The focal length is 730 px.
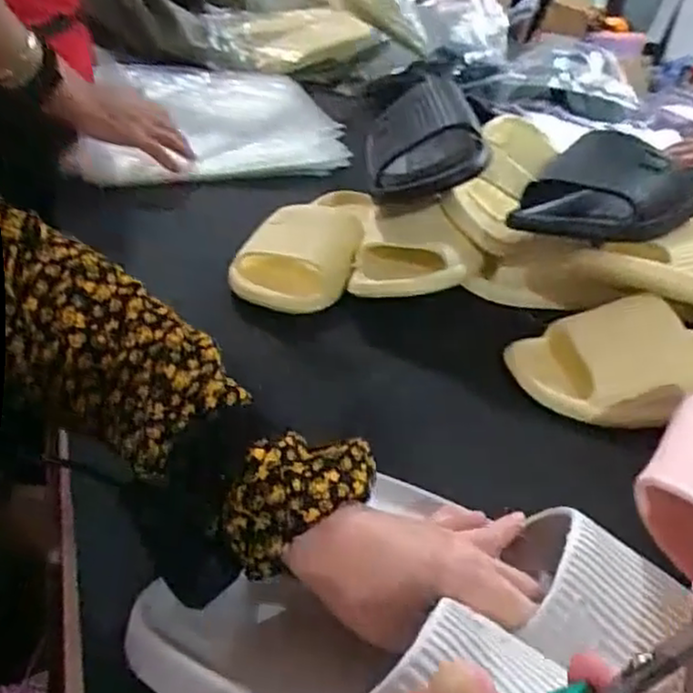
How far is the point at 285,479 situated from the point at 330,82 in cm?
105.9

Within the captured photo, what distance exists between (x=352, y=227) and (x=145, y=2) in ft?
2.631

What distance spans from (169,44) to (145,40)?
0.154ft

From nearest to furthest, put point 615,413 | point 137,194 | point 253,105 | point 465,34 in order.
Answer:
point 615,413 < point 137,194 < point 253,105 < point 465,34

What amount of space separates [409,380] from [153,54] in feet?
3.144

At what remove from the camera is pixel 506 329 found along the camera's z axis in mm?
645

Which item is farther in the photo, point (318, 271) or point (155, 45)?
point (155, 45)

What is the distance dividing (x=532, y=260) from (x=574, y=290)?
48 mm

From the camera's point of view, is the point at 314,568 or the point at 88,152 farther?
the point at 88,152

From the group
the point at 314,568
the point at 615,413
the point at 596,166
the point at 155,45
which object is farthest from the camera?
the point at 155,45

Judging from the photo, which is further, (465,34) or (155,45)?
(465,34)

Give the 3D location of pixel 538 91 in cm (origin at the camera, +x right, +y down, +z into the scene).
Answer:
(28.8, -38.2, 109.3)

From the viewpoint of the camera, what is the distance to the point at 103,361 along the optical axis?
1.159ft

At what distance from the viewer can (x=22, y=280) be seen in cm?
36.0

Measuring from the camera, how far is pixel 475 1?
4.583 feet

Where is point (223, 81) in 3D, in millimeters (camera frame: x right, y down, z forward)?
(-196, -422, 1162)

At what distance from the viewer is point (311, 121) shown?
1020 millimetres

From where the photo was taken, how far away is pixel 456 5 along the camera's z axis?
1.433 meters

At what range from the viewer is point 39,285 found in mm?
361

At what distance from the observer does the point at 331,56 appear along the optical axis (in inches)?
49.15

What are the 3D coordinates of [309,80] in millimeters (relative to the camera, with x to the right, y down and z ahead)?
(-65, -459, 1261)

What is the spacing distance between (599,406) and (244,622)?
1.047 ft

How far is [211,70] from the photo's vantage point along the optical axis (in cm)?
118.6
